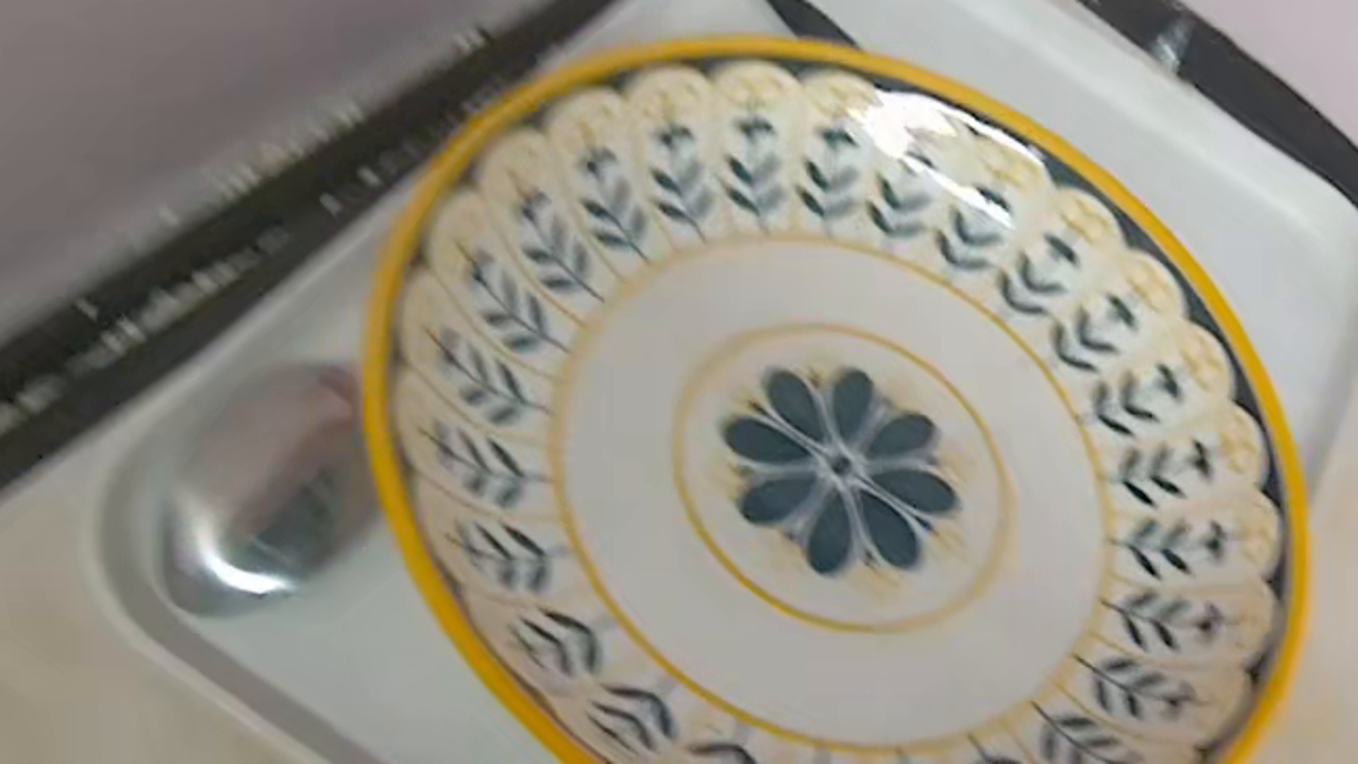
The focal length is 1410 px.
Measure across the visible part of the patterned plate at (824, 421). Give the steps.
Actual span: about 19.3 cm
Edge pixels: (396, 249), (1277, 690)
Span in pixels = sqrt((1277 - 396)^2 + (690 - 249)^2) = 985 px
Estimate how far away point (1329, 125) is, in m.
0.475
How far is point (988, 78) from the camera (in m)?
0.405
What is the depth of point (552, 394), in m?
0.291
